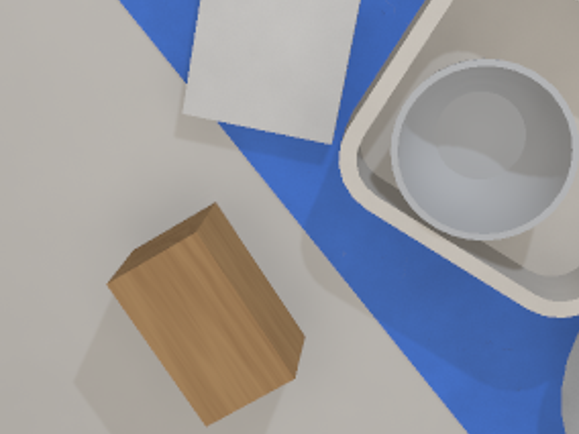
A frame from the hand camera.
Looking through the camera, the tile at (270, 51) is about 43cm away.
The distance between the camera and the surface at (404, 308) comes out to 47cm.
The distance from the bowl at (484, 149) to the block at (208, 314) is 14cm.
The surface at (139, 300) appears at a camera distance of 44cm.
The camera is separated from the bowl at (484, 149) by 43cm.
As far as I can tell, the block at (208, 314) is 44cm from the camera.
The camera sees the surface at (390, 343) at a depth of 48cm.
